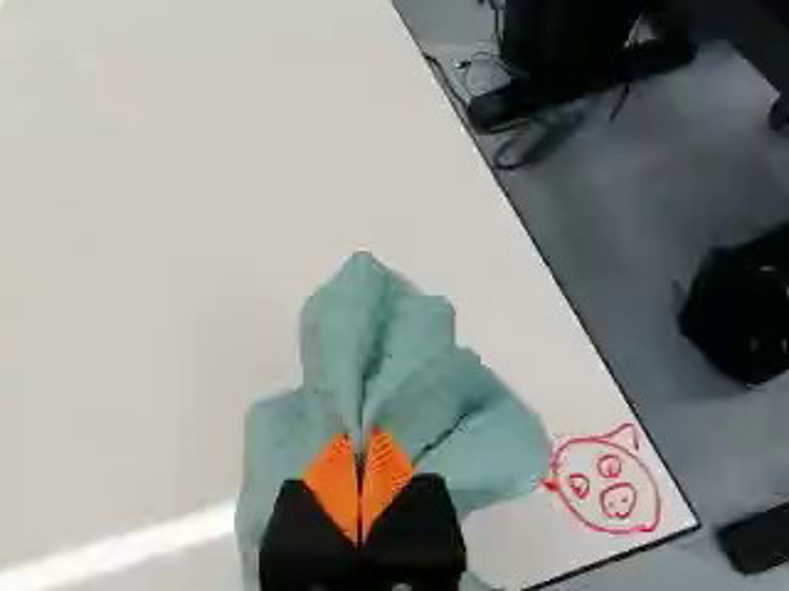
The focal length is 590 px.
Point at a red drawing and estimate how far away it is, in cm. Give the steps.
Position in the image: (605, 483)
Edges: (583, 439), (618, 532)
Apparent size = √((618 − 583)² + (532 − 439)²) = 99 px
True size ≈ 5.3 cm
Depth = focal length × true size / apparent size = 590 × 5.3 / 99 = 31.6 cm
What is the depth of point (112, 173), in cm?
47.1
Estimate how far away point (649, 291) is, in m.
1.242
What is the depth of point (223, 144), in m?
0.474
